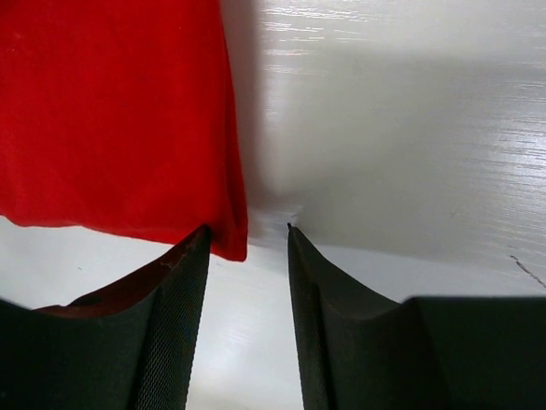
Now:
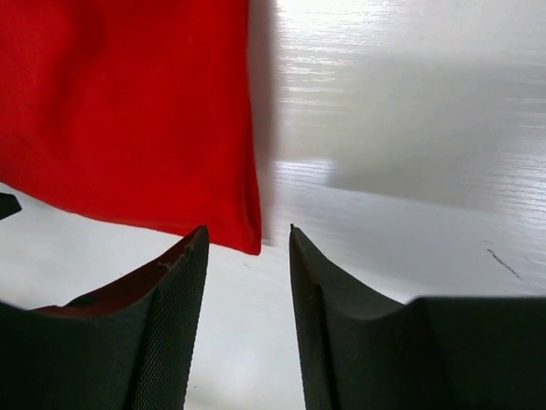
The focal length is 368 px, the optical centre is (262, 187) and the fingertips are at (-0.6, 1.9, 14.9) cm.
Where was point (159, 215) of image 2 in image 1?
[116, 217]
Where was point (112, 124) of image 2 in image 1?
[40, 102]
